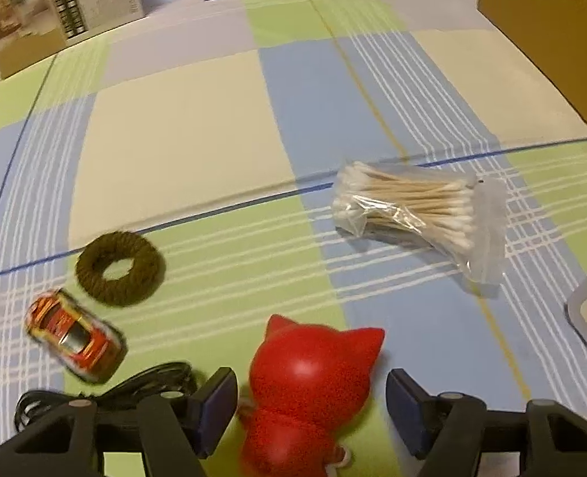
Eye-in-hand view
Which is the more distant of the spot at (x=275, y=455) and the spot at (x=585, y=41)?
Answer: The spot at (x=585, y=41)
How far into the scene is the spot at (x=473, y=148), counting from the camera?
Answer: About 26.0 cm
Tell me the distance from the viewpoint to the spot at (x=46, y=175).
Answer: About 26.9 cm
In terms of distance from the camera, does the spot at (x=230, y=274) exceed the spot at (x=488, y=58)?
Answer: Nope
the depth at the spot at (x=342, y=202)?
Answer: About 21.8 cm
